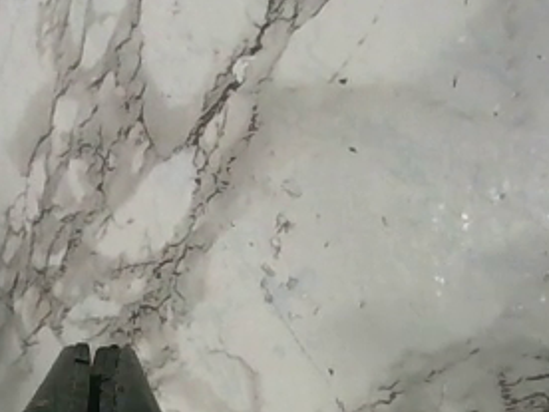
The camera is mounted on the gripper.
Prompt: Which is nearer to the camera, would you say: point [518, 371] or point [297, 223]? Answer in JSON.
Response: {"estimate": "point [518, 371]"}

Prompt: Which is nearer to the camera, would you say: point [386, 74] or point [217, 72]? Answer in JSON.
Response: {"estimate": "point [386, 74]"}

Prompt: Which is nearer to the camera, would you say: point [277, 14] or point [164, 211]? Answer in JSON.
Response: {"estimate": "point [277, 14]"}

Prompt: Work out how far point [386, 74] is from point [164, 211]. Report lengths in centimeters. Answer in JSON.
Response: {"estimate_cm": 10.4}

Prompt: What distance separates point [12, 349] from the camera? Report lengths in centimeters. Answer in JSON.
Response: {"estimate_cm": 38.8}

